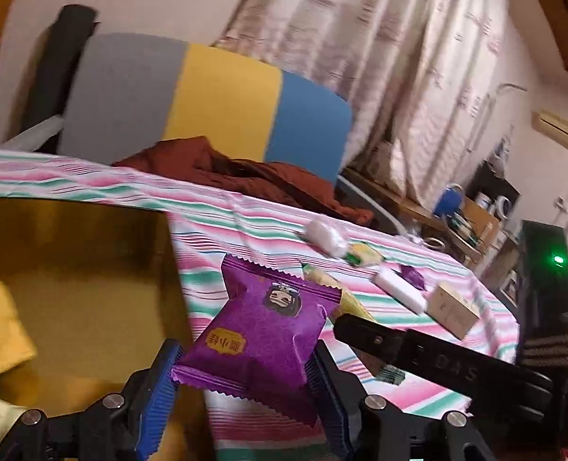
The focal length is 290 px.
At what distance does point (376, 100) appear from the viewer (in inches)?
51.65

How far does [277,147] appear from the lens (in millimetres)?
1102

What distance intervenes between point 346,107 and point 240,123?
1.767ft

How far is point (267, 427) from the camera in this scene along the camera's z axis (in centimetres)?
15.9

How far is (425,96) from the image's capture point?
1.361 meters

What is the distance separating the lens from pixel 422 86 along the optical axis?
132.5 centimetres

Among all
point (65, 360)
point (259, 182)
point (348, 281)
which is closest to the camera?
point (65, 360)

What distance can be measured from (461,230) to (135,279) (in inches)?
82.21

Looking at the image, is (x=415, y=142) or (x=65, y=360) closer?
(x=65, y=360)

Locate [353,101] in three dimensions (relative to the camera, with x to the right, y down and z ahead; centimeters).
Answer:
(35.7, -63.7, 130.9)

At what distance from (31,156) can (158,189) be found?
28.3 cm

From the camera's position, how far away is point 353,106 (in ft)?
4.320

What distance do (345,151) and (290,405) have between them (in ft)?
4.724

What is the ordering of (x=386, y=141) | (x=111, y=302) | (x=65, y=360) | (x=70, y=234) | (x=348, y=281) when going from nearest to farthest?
(x=65, y=360) < (x=111, y=302) < (x=70, y=234) < (x=348, y=281) < (x=386, y=141)

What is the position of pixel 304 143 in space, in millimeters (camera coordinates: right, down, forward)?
(89, -354, 1150)

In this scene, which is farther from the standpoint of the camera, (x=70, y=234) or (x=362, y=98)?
(x=362, y=98)

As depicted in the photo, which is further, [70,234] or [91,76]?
[91,76]

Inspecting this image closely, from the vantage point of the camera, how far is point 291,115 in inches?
42.89

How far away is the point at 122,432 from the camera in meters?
0.055

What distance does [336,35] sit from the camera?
3.793 ft

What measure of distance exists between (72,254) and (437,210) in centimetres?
228.3

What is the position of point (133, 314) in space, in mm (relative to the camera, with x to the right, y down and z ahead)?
(-121, 67, 204)

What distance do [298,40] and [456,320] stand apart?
4.096 feet
